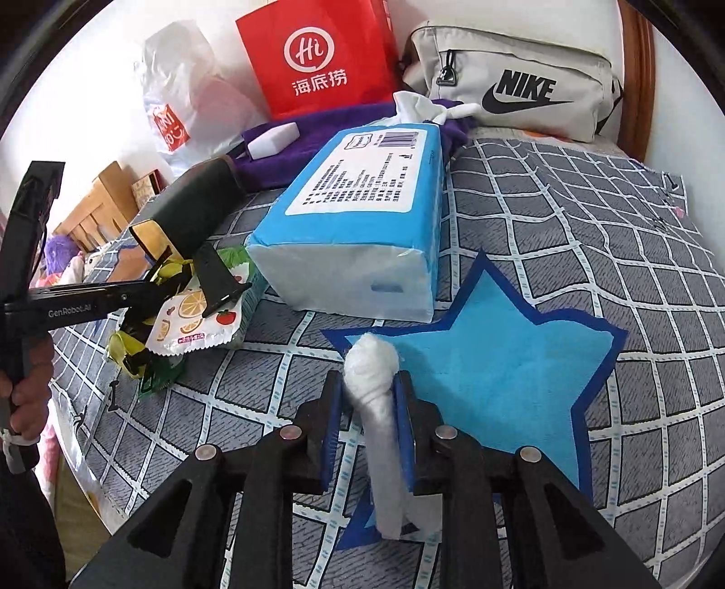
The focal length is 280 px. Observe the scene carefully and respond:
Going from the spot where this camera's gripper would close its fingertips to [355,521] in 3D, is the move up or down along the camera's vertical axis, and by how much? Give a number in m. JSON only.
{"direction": "down", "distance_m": 0.052}

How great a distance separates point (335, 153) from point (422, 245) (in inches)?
4.42

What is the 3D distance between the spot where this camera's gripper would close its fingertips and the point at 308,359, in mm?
36

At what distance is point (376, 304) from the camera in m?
0.14

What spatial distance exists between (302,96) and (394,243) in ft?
1.44

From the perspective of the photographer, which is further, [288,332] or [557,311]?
[288,332]

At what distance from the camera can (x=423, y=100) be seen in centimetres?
23.4

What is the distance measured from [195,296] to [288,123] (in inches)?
14.99

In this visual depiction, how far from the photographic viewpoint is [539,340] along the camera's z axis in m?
0.12

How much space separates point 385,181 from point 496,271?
85 millimetres

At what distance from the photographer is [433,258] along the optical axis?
127mm

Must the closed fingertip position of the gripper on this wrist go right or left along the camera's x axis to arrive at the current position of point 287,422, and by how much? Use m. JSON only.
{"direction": "left", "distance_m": 0.040}

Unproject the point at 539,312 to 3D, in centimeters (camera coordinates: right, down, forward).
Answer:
(9.2, 0.2, 13.0)

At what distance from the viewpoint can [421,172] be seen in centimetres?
13.6

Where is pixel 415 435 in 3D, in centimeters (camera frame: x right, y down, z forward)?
(1.4, 3.6, 7.3)

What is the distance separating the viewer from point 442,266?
0.544 ft

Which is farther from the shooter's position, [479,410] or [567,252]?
[567,252]

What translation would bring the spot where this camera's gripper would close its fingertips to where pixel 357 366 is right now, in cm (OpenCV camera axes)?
(-0.5, -1.3, -1.7)

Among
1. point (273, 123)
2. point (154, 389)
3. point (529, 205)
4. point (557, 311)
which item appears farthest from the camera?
point (273, 123)

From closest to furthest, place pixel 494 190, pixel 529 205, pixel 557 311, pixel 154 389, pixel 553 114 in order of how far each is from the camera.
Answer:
pixel 557 311 → pixel 154 389 → pixel 529 205 → pixel 494 190 → pixel 553 114

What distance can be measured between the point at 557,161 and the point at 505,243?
0.20m

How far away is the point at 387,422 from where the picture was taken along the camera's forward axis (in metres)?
0.10

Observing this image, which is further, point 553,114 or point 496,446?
point 553,114

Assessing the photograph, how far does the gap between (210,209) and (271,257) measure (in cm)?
18.7

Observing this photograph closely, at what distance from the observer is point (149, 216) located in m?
0.20

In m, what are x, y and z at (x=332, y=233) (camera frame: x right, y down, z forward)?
(-0.016, -0.032, 0.117)

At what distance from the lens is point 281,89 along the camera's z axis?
14.00 inches
